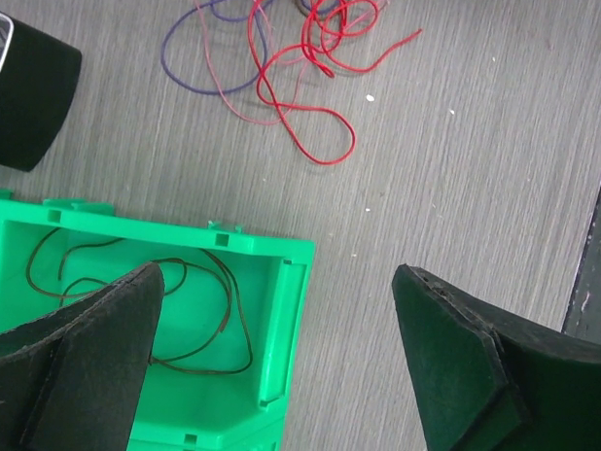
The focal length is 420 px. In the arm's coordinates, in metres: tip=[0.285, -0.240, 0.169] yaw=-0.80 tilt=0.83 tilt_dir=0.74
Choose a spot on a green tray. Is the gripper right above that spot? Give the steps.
Green tray: at (294, 279)
Spot straight below the gripper: (280, 246)
Offset right in the image ≈ 0.009 m
Offset up in the image ≈ -0.024 m
Image right, in the arm's axes = (cos(yaw), sin(yaw)) = (cos(-0.80), sin(-0.80)) = (0.697, -0.717)
Image up, in the arm's axes = (-sin(yaw), cos(yaw)) = (0.717, 0.697)
Move = offset right * image right + offset up * image up = 0.009 * (0.697, -0.717) + (-0.024) * (0.717, 0.697) = (-0.011, -0.023) m
Goal = tip + move = (0.285, -0.240) + (-0.011, -0.023) = (0.274, -0.263) m
Distance to move = sqrt((-0.011)^2 + (-0.023)^2) = 0.025 m
Lined up (within 0.02 m)? 0.025 >= 0.02, so no
